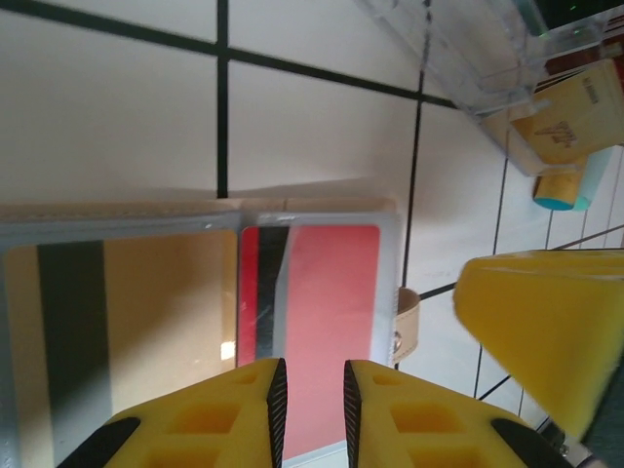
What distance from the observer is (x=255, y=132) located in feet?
0.41

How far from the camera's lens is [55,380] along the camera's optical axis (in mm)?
89

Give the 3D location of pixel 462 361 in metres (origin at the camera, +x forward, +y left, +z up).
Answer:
(0.253, -0.101, -0.083)

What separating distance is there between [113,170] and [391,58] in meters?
0.12

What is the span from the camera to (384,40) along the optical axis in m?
0.15

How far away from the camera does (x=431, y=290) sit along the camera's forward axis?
0.21 m

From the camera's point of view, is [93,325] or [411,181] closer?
[93,325]

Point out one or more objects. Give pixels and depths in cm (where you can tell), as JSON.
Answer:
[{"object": "red card", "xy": [327, 322], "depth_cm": 13.9}, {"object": "clear tray", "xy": [458, 49]}]

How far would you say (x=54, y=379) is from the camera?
89 millimetres

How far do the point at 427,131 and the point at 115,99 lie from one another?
138mm

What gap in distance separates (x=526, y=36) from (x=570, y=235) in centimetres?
24.7

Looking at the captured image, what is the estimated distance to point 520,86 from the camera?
0.619ft

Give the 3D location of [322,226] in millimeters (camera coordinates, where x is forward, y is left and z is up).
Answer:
(132, -4, 3)

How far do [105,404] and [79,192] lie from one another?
0.05 m

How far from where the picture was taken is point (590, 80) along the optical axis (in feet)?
0.60

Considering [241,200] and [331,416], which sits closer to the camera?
[241,200]

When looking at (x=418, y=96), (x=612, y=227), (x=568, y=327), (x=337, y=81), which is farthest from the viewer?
(x=612, y=227)

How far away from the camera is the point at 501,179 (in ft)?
0.80
